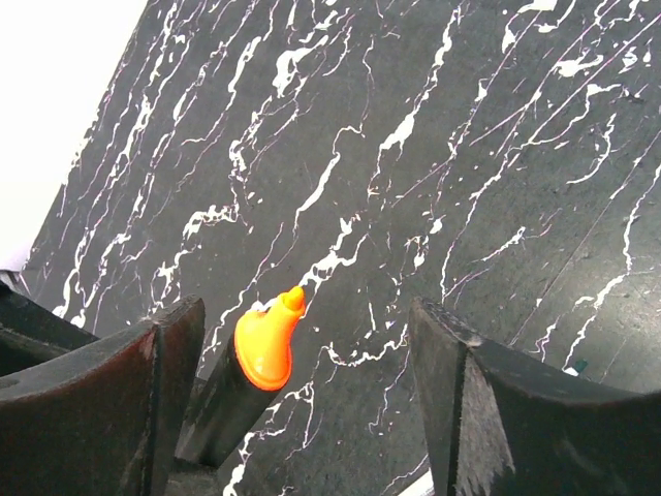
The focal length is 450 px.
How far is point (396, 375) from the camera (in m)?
0.259
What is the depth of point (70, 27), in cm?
49.3
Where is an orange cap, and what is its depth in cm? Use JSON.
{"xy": [263, 328], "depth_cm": 12.1}
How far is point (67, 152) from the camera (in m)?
0.537
